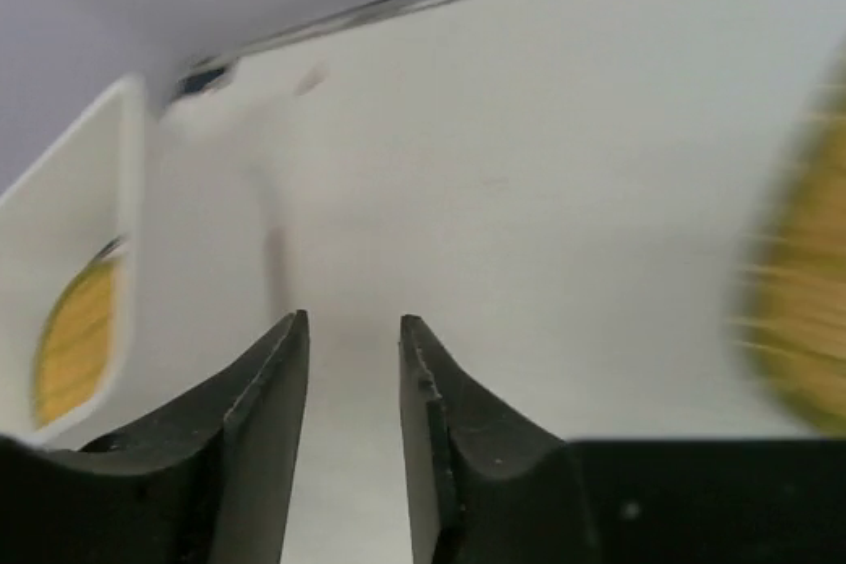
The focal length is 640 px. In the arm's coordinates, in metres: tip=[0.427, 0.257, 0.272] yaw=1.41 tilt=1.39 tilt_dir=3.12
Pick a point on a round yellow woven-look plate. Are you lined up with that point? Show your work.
Round yellow woven-look plate: at (824, 303)
Going straight down, the gripper lands at: (671, 461)
Error right in the image ≈ 0.084 m
Error up in the image ≈ 0.062 m
Image right, in the arm's axes = (cos(yaw), sin(yaw)) = (cos(1.41), sin(1.41)) = (0.160, 0.987)
Image up, in the arm's axes = (-sin(yaw), cos(yaw)) = (-0.987, 0.160)
Move = error right × image right + error up × image up = 0.084 × (0.160, 0.987) + 0.062 × (-0.987, 0.160) = (-0.048, 0.093) m
Goal = tip + move = (0.427, 0.257) + (-0.048, 0.093) = (0.379, 0.350) m
Distance to move = √((-0.048)² + 0.093²) = 0.105 m
Lined up (within 0.02 m)? 0.105 ≥ 0.02, so no
